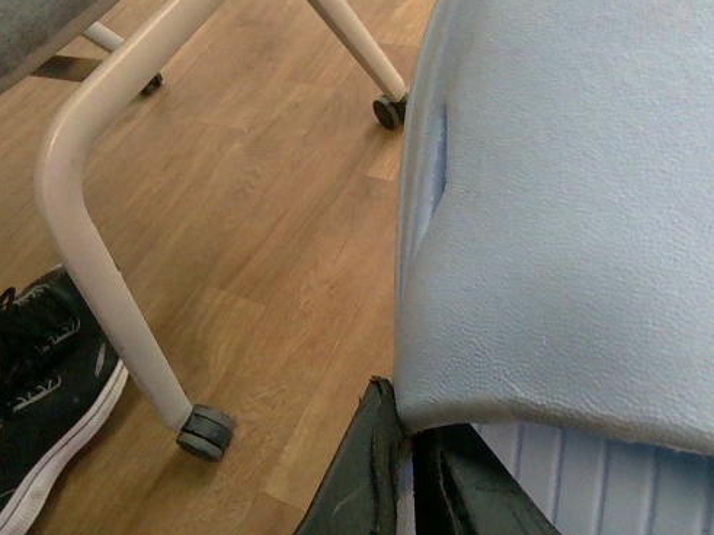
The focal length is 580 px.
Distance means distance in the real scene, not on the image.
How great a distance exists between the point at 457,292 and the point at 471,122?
28 millimetres

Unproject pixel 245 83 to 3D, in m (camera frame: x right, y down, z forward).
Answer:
(-0.189, -0.310, 0.978)

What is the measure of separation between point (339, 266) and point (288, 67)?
453 mm

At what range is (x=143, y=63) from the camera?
1.399 ft

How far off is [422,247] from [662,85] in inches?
1.51

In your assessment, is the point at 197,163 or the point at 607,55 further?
the point at 197,163

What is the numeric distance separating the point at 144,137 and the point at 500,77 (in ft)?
3.091

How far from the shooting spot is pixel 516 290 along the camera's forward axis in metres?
0.073

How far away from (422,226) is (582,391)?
0.035 m

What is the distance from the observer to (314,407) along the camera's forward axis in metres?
0.596

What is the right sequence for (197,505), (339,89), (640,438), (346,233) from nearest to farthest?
(640,438), (197,505), (346,233), (339,89)

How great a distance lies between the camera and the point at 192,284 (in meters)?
0.728

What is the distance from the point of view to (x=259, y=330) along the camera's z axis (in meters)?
0.665

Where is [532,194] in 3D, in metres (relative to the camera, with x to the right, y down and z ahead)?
(0.023, -0.010, 0.077)

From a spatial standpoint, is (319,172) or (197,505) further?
(319,172)

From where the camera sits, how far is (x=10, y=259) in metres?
0.853

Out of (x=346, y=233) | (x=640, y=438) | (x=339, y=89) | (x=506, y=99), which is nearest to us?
(x=640, y=438)

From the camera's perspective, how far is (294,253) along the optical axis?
2.384ft

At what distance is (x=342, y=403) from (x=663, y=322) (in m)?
0.547

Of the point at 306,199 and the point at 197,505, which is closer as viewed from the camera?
the point at 197,505

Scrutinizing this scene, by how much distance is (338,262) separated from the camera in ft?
2.313

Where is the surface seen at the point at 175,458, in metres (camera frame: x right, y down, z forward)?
(-0.189, 0.198, 0.596)

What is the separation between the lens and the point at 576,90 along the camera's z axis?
0.268ft
